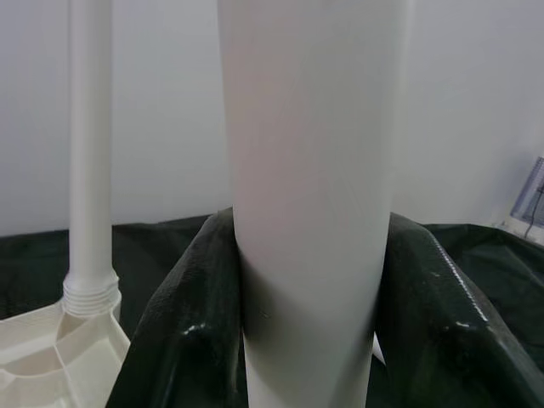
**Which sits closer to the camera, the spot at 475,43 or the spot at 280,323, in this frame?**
the spot at 280,323

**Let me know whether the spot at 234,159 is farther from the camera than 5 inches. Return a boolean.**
false

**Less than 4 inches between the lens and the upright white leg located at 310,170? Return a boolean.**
true

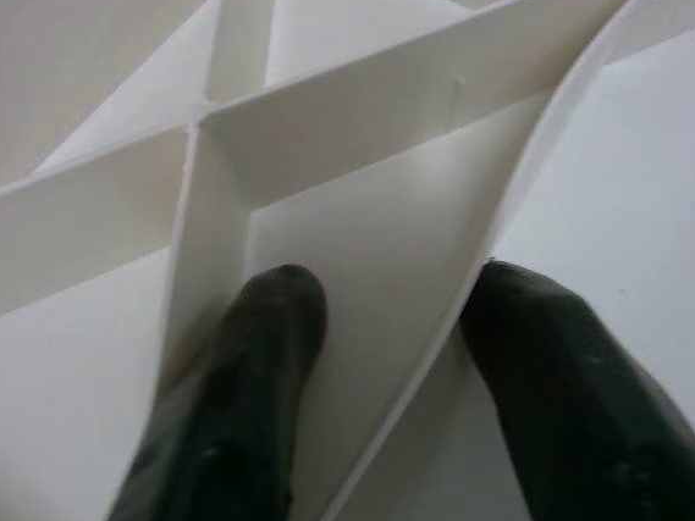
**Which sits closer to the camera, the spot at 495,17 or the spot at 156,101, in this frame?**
the spot at 495,17

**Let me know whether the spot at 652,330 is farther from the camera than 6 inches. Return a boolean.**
false

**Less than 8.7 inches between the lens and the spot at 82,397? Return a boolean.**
true

